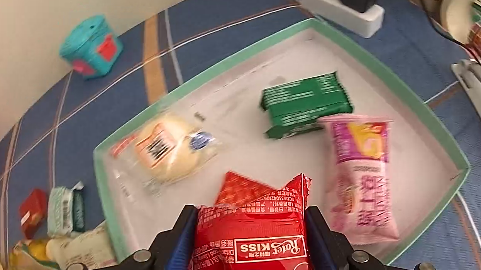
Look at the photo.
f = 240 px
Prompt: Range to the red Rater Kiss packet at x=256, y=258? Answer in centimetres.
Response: Depth: 8.2 centimetres.

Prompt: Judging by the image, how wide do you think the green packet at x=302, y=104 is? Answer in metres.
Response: Looks like 0.047 metres.

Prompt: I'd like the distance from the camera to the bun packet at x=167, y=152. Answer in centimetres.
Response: Its depth is about 17.9 centimetres.

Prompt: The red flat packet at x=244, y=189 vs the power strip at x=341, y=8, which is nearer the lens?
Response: The nearer one is the red flat packet.

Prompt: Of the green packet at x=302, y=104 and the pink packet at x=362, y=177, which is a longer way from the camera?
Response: The green packet is further away.

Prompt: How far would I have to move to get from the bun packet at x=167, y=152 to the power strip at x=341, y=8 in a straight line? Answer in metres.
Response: 0.266 metres or so.

